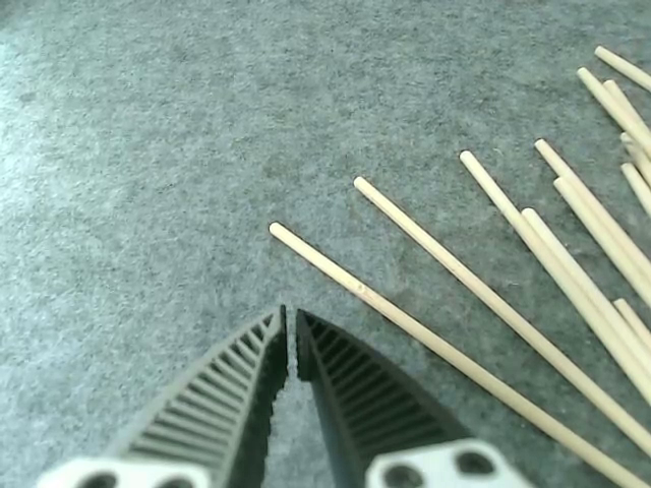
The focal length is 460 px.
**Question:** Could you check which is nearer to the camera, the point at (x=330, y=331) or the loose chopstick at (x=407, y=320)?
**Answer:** The point at (x=330, y=331)

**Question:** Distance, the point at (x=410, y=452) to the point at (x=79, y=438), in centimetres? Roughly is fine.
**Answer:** 15 centimetres

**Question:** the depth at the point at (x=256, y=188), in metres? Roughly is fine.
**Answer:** 0.22 metres

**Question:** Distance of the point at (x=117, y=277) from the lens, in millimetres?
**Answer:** 208 millimetres

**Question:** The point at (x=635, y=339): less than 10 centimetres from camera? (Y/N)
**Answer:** N

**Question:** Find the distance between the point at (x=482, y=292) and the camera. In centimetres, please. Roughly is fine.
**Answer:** 18 centimetres

